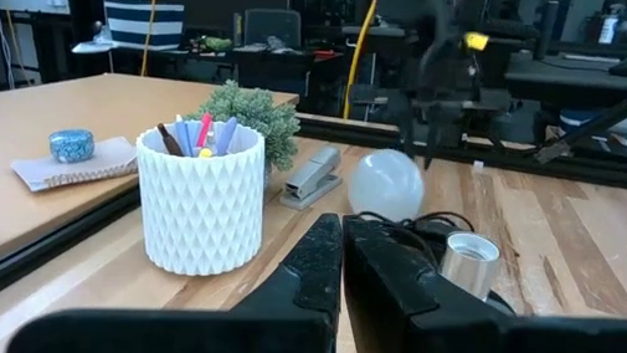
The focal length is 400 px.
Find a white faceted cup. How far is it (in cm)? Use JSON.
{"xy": [201, 192], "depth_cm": 33.8}
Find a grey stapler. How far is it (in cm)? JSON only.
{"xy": [314, 179], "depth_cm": 53.6}
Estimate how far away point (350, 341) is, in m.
0.317
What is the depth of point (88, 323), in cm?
3.4
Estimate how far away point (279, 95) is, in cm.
120.4
